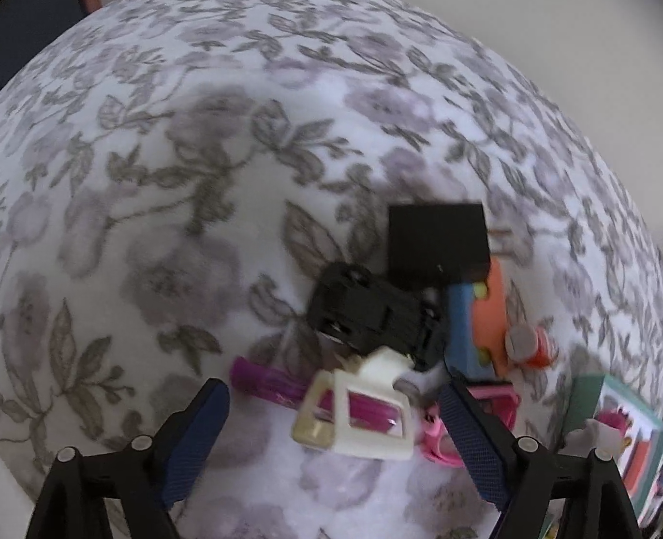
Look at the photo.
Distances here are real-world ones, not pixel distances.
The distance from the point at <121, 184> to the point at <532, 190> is 31.3 cm.
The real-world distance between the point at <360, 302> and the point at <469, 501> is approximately 15.2 cm.
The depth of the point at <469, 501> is 13.1 cm.
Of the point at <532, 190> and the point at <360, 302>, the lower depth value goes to the point at <360, 302>.
